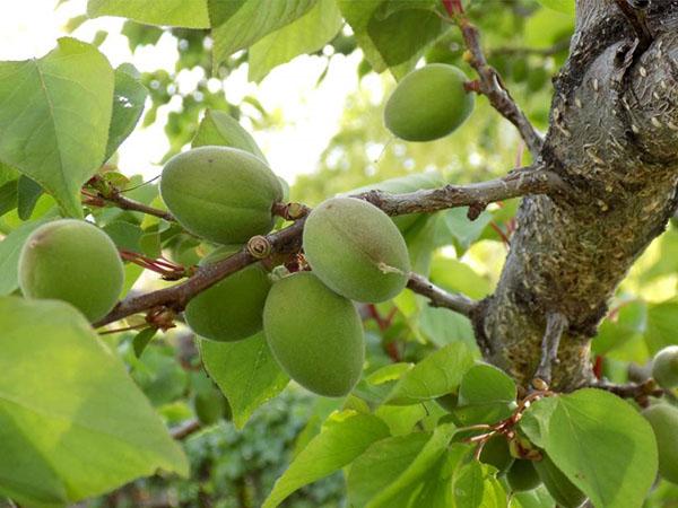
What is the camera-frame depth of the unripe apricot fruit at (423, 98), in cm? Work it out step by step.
Edges: (385, 103), (475, 103)
Actual span across the view ~ 3.7 cm
Apparent span = 475 - 385 = 90 px
Focal length ~ 1090 px
Depth = focal length * actual span / apparent span = 1090 * 3.7 / 90 = 44.8 cm
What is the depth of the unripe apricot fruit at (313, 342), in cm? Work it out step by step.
Edges: (313, 274), (313, 393)
Actual span across the view ~ 3.6 cm
Apparent span = 393 - 274 = 119 px
Depth = focal length * actual span / apparent span = 1090 * 3.6 / 119 = 33.0 cm
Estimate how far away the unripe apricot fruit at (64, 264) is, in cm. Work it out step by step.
Edges: (17, 271), (124, 271)
Actual span across the view ~ 2.8 cm
Apparent span = 124 - 17 = 107 px
Depth = focal length * actual span / apparent span = 1090 * 2.8 / 107 = 28.5 cm
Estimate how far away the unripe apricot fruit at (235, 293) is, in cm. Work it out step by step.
Edges: (228, 246), (228, 342)
Actual span across the view ~ 3.0 cm
Apparent span = 342 - 246 = 96 px
Depth = focal length * actual span / apparent span = 1090 * 3.0 / 96 = 34.1 cm
